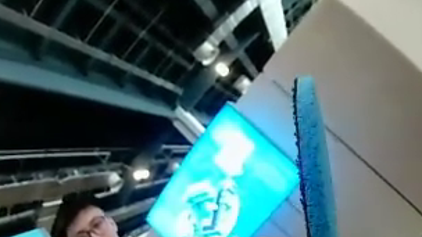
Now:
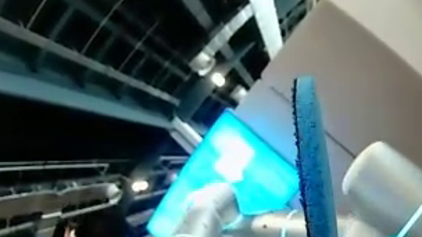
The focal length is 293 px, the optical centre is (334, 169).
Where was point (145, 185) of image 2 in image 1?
[146, 173]
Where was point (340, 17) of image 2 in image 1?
[345, 13]
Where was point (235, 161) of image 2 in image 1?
[235, 155]
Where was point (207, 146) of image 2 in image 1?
[208, 138]
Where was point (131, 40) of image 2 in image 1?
[135, 29]
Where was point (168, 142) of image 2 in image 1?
[170, 130]
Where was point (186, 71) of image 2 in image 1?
[190, 60]
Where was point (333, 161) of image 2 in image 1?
[334, 159]
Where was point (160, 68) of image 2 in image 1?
[163, 57]
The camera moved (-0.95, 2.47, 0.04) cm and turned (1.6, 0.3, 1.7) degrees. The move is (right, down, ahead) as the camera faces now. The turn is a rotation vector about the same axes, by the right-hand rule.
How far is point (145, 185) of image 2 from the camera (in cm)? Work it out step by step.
Match in image 1: (146, 173)
Lens distortion: too large to triangulate
Depth ≈ 654.7 cm
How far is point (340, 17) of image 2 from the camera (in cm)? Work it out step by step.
Match in image 1: (345, 13)
Lens distortion: too large to triangulate
Depth ≈ 161.8 cm
